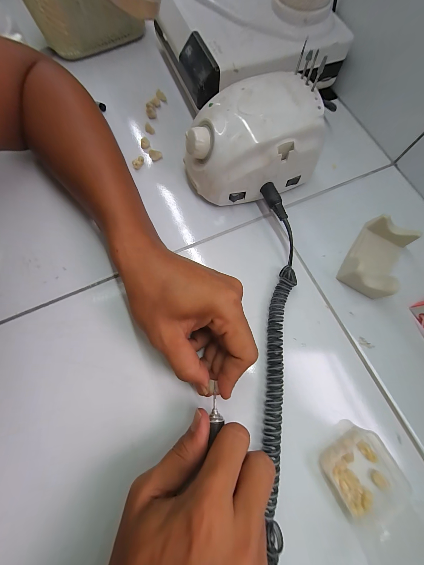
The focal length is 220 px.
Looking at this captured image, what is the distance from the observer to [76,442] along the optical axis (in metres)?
0.199

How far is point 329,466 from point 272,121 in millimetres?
319

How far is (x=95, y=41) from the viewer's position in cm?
33.4

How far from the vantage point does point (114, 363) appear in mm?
217

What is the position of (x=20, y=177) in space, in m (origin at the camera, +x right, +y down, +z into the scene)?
(-0.243, -0.134, 0.280)

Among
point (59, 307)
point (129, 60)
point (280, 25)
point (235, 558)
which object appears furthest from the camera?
point (129, 60)

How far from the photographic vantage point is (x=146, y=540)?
0.127 m

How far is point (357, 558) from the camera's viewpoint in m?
0.181

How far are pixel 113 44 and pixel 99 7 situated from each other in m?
0.054

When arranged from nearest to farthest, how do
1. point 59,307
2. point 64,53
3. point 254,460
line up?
point 254,460 → point 59,307 → point 64,53

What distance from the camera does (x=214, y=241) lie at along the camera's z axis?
0.863 ft

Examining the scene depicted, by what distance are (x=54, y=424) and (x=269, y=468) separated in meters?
0.190

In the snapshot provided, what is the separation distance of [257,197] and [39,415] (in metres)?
0.314

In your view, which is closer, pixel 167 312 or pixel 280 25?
pixel 167 312

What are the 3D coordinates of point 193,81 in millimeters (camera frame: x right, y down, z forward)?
(-23, -248, 271)

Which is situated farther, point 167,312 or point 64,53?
point 64,53

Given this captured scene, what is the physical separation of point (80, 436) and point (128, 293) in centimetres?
14.5

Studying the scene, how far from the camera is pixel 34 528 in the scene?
0.178 m

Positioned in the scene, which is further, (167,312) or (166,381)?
(166,381)

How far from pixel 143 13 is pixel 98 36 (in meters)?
0.187

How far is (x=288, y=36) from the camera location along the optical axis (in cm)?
25.8

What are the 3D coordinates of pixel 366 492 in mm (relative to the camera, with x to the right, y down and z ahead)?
(130, 177, 185)

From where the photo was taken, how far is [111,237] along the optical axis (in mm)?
190
